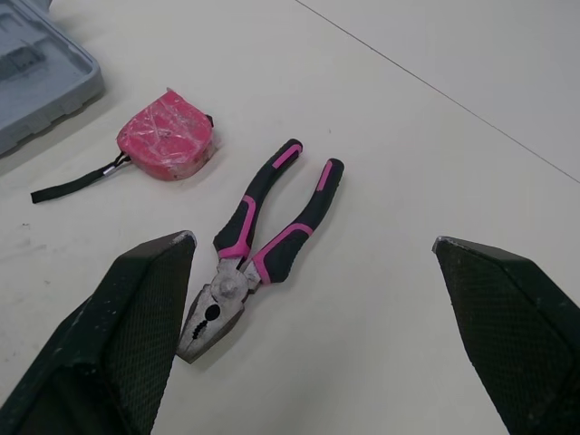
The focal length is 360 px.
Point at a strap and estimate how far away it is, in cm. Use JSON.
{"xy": [49, 194], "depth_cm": 22.8}
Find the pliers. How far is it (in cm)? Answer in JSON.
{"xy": [216, 310], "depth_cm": 19.0}
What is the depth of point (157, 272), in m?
0.075
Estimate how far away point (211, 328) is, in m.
0.186
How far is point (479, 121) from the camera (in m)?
0.285
